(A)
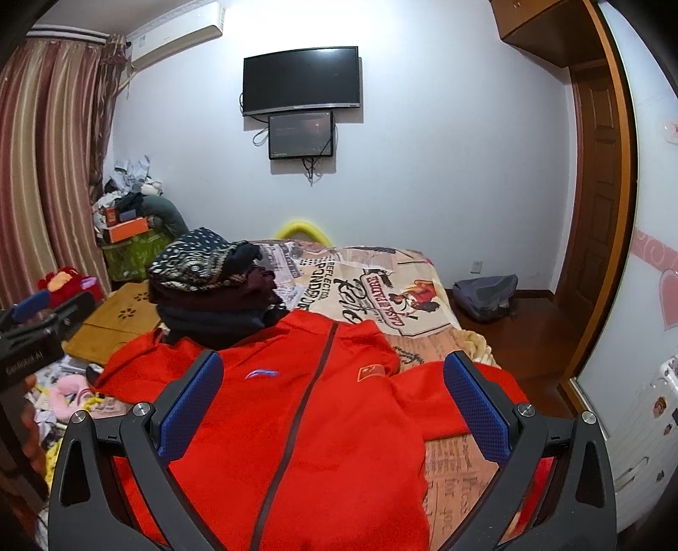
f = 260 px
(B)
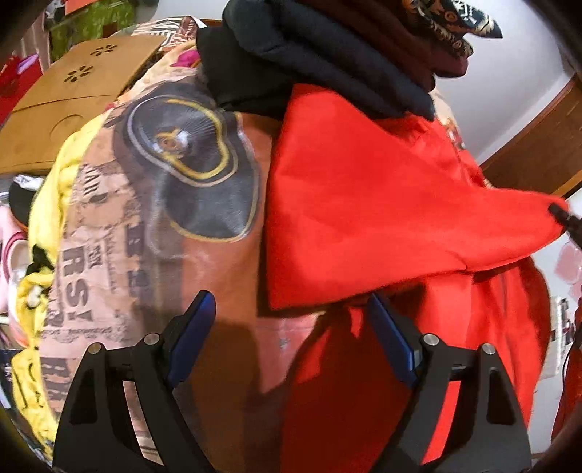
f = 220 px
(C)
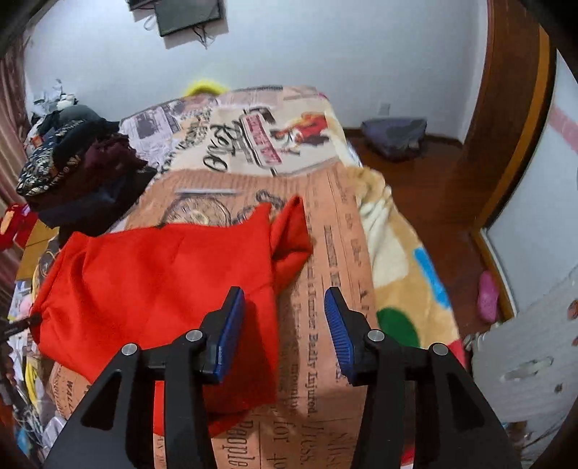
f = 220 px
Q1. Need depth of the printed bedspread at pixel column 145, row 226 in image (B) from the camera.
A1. 4.5 inches

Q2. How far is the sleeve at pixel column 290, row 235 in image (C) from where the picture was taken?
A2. 8.4 inches

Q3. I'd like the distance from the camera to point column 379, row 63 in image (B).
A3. 5.8 inches

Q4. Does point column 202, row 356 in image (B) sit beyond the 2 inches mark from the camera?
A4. yes

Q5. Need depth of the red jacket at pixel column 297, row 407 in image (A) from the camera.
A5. 13.6 inches

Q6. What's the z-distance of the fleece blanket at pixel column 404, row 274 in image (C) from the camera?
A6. 9.5 inches

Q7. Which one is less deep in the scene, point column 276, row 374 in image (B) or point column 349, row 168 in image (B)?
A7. point column 276, row 374 in image (B)

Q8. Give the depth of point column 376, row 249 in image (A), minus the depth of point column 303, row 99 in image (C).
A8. 13.2 inches

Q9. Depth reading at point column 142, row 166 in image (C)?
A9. 16.4 inches

